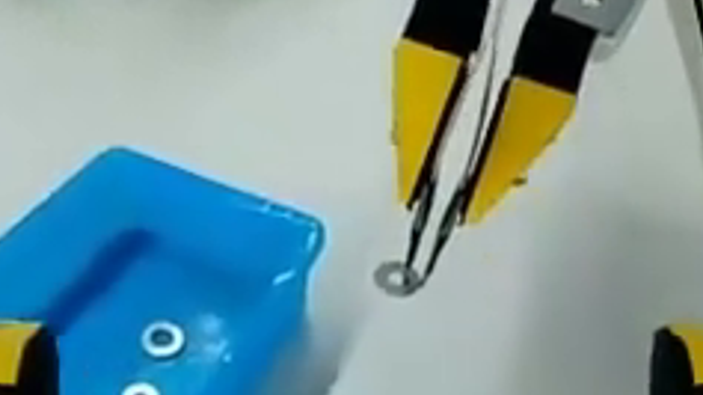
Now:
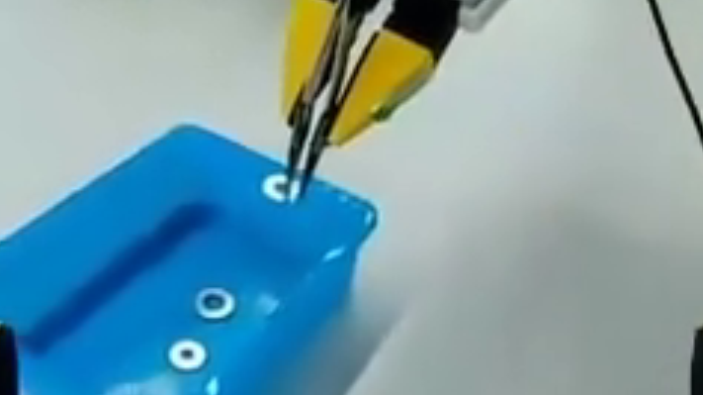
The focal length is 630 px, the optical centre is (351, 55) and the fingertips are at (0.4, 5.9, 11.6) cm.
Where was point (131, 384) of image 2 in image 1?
out of view
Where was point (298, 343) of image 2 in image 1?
[256, 376]
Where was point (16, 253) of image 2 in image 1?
out of view
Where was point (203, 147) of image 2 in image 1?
[133, 169]
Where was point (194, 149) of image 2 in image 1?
[124, 173]
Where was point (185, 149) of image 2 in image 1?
[115, 174]
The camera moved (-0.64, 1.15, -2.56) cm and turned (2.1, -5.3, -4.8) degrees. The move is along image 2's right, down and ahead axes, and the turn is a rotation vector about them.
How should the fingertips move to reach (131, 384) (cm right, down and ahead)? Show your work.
Same point in image 1: out of view, so can't triangulate
Depth by eye ≈ 23.5 cm
Right of the camera ≈ -9.6 cm
Down from the camera ≈ 14.3 cm
Offset = (right, down, depth) − fingertips = (-9.6, 14.3, 23.5) − (0.4, 5.9, 11.6) = (-10.0, 8.4, 11.9) cm
If I closed now, would that point be between the fingertips? no
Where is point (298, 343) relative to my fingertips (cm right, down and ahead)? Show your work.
Same point in image 1: (256, 376)
Lens distortion: too large to triangulate
Depth by eye ≈ 26.2 cm
Right of the camera ≈ -2.4 cm
Down from the camera ≈ 13.0 cm
Offset = (right, down, depth) − fingertips = (-2.4, 13.0, 26.2) − (0.4, 5.9, 11.6) = (-2.8, 7.1, 14.6) cm
If I closed now, would that point be between the fingertips? no
